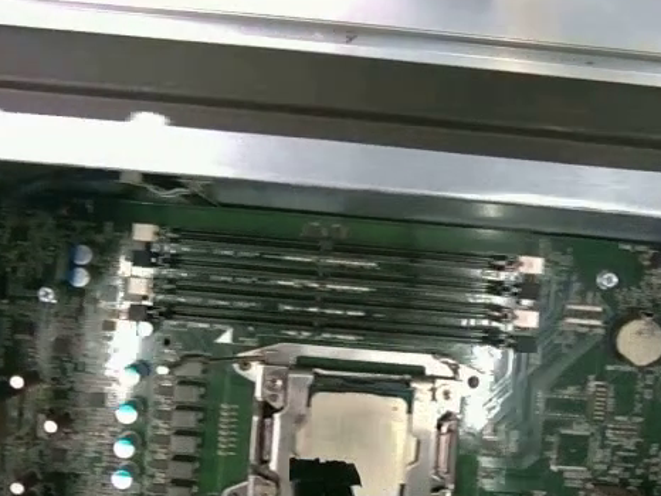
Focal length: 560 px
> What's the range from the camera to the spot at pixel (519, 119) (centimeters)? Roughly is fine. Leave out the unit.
8
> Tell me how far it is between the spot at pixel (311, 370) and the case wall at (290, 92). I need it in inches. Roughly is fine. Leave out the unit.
6
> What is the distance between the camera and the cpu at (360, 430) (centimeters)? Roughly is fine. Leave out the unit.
23
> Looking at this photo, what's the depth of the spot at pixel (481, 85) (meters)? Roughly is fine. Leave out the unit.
0.08
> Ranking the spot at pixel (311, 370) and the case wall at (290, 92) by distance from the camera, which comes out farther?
spot at pixel (311, 370)
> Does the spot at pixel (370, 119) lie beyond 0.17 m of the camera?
no
